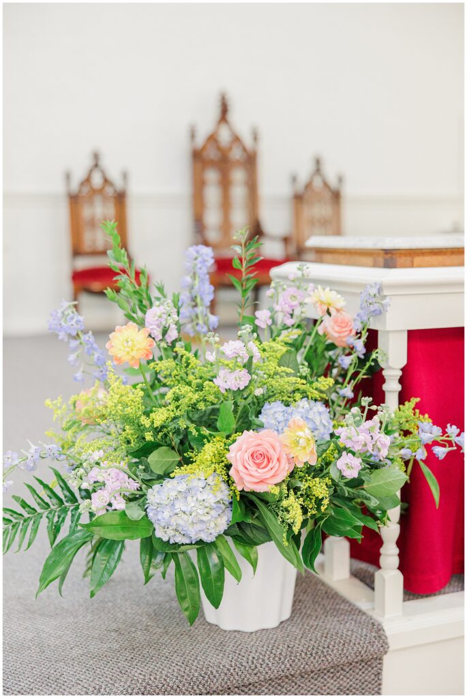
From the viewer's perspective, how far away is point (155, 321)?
1.24 metres

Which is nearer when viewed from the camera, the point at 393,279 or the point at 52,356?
the point at 393,279

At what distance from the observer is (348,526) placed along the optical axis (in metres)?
1.17

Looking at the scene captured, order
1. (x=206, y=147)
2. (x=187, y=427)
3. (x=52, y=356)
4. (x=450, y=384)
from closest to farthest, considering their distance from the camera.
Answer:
1. (x=187, y=427)
2. (x=450, y=384)
3. (x=52, y=356)
4. (x=206, y=147)

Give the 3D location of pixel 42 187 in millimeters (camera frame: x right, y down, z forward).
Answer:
(-1430, -1208, 5277)

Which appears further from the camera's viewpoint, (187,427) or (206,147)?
(206,147)

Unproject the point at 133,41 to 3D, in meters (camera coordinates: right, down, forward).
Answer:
(-0.76, -2.34, 5.36)

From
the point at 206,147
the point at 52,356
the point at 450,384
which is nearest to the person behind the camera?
the point at 450,384

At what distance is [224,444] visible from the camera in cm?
116

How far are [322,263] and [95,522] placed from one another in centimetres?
100

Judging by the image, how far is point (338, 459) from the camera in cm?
112

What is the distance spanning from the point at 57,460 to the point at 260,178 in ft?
16.1

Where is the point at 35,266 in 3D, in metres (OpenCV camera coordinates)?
(-1.52, -0.63, 5.40)

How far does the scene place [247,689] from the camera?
128 cm

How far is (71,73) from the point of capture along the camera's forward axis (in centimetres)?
525

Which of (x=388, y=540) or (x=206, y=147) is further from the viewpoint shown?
(x=206, y=147)

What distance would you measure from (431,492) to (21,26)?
4.90 m

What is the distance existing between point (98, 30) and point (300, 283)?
4.61 metres

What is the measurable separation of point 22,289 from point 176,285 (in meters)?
1.19

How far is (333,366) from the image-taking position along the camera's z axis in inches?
58.4

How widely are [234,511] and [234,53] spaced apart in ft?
17.1

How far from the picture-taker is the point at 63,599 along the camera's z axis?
1.52 meters

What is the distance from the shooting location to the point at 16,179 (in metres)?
5.21
